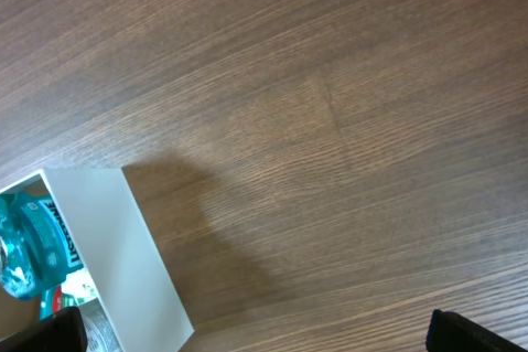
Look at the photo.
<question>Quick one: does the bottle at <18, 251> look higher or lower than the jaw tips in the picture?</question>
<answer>higher</answer>
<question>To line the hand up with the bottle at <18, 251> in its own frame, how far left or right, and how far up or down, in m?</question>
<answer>left: 0.165m and down: 0.061m</answer>
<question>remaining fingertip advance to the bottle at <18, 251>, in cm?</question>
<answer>12.5cm</answer>
